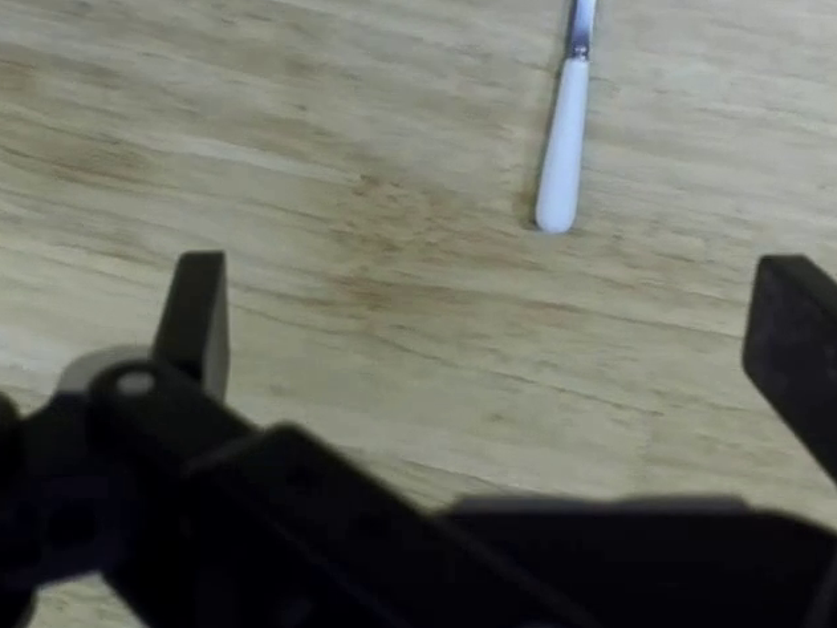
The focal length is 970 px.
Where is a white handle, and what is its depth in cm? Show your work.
Location: (563, 159)
Edges: (552, 233), (577, 58)
Apparent size = √((577 - 552)² + (233 - 58)²) = 177 px
Physical size ≈ 6.0 cm
Depth = focal length · physical size / apparent size = 970 · 6.0 / 177 = 32.9 cm
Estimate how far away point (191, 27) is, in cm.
32.8
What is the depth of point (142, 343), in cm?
35.1
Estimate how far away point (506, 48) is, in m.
0.329
